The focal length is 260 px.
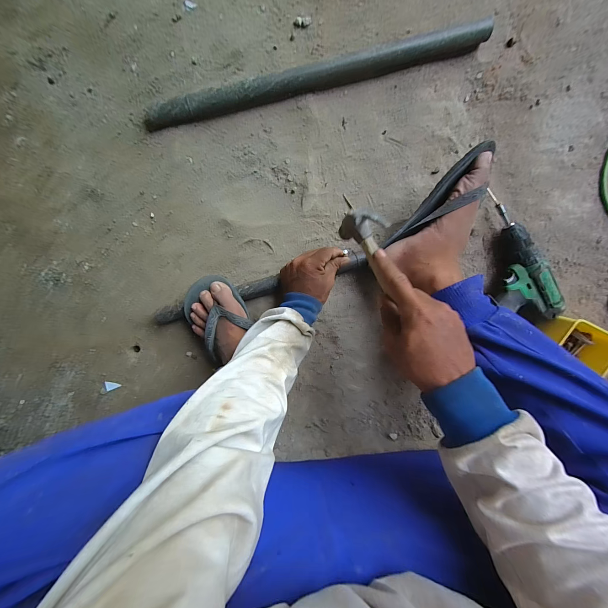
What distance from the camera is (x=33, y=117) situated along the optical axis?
17.36 inches

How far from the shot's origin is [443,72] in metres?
0.468

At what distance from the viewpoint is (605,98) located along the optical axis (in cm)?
47.8

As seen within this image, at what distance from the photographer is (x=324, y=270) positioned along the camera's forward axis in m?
0.439

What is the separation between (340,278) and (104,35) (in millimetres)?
559

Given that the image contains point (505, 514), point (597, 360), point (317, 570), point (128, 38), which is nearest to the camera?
point (505, 514)

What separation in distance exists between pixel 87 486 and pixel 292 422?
0.388 m

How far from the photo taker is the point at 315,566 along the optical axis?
266mm

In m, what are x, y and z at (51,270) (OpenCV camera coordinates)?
(-0.452, -0.059, 0.474)

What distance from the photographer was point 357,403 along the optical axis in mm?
564

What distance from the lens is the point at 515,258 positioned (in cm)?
48.9

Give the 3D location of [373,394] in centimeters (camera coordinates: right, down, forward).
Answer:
(14.9, 19.4, 56.4)

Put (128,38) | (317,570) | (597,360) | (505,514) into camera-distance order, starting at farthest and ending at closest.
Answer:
(597,360)
(128,38)
(317,570)
(505,514)

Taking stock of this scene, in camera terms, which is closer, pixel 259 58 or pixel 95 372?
pixel 259 58

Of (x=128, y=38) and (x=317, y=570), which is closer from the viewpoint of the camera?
(x=317, y=570)

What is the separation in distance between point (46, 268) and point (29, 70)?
318 mm

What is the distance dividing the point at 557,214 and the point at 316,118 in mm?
488

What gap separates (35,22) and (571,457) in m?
0.970

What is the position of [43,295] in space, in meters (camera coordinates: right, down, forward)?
(-0.475, -0.015, 0.482)

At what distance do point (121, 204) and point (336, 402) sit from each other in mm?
559

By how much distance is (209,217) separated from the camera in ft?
1.588

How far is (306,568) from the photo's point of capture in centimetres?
26.3

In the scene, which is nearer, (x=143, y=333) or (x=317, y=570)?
(x=317, y=570)
